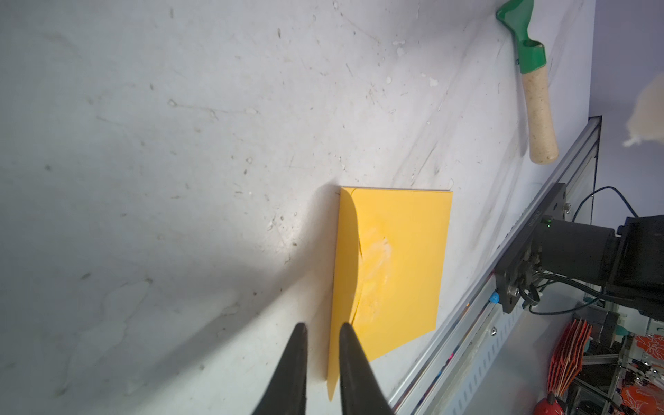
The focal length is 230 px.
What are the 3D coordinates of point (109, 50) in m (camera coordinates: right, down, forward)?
(-0.067, -0.045, 0.072)

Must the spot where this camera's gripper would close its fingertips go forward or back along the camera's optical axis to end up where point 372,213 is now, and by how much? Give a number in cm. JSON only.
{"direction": "forward", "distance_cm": 4.3}

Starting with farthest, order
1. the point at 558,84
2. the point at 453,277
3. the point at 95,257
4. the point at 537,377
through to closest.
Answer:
the point at 537,377, the point at 558,84, the point at 453,277, the point at 95,257

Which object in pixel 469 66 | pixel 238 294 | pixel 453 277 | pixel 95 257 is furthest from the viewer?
pixel 453 277

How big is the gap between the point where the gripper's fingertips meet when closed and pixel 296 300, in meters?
0.03

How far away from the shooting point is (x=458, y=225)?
0.20 meters

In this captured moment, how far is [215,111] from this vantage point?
0.09 meters

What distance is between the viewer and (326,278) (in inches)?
5.13

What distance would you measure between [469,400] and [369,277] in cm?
25.3

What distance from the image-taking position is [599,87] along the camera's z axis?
0.40m

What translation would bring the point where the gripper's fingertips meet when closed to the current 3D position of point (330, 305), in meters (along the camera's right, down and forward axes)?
(0.002, 0.004, 0.040)

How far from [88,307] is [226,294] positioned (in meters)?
0.04

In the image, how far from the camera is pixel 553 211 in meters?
0.32

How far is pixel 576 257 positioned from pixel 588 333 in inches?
16.38

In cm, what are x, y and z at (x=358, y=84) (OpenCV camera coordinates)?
(1.7, -6.0, 12.4)

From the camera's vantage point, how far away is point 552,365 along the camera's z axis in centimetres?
46.8

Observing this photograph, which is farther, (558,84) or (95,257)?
(558,84)

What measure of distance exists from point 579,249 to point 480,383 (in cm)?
18.1

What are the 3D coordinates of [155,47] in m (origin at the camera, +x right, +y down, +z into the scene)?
(-0.057, -0.049, 0.078)

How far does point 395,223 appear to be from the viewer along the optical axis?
0.15 m

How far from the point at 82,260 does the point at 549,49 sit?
415 millimetres

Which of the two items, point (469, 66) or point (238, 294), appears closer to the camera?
point (238, 294)

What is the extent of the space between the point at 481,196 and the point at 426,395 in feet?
0.60

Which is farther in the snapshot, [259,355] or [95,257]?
[259,355]

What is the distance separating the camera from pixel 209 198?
0.305ft

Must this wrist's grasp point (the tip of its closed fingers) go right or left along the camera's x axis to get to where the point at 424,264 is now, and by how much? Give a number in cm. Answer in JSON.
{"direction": "right", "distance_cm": 7.4}

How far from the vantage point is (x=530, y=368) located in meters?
0.40
